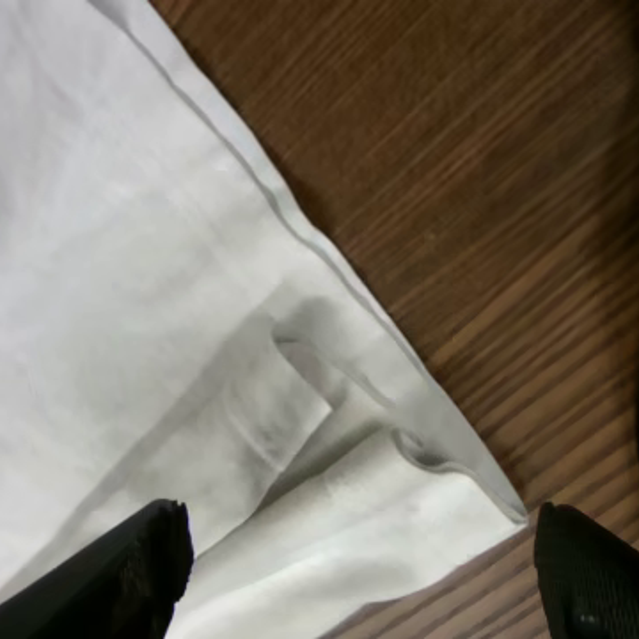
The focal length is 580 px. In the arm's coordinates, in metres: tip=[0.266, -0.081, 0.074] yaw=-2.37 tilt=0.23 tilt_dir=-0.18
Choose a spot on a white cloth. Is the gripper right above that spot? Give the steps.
White cloth: at (102, 343)
Going straight down, the gripper lands at: (400, 364)
Gap right in the picture: about -0.099 m
Gap up in the picture: about 0.001 m
Picture right, in the arm's axes = (cos(yaw), sin(yaw)) = (cos(-2.37), sin(-2.37)) = (-0.717, -0.697)
Picture up, in the arm's axes = (-sin(yaw), cos(yaw)) = (0.697, -0.717)
Move = gap right * picture right + gap up * picture up = -0.099 * (-0.717, -0.697) + 0.001 * (0.697, -0.717) = (0.072, 0.068) m
Target = tip + move = (0.266, -0.081) + (0.072, 0.068) = (0.338, -0.013) m
Distance to move = sqrt(0.072^2 + 0.068^2) = 0.099 m
Lined up (within 0.02 m)? 0.099 >= 0.02, so no
